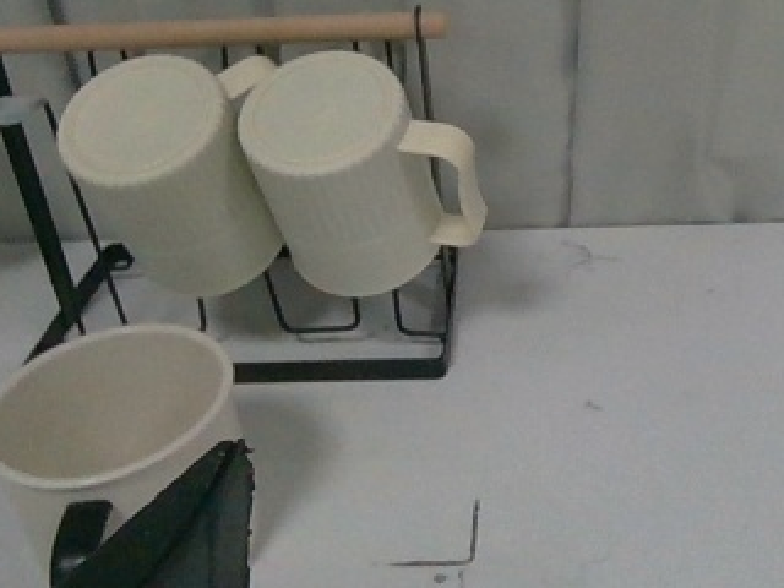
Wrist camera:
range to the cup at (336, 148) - 0.42 m
